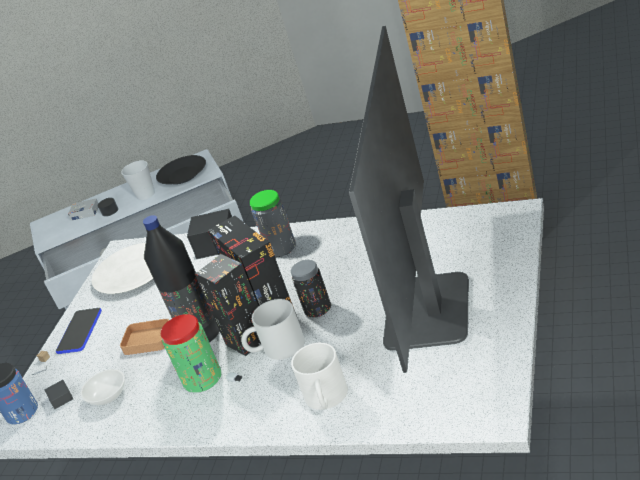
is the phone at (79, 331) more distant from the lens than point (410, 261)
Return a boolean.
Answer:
True
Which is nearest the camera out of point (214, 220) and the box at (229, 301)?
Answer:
The box at (229, 301).
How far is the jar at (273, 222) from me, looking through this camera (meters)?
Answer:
Roughly 2.19 metres.
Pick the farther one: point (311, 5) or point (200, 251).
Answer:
Point (311, 5).
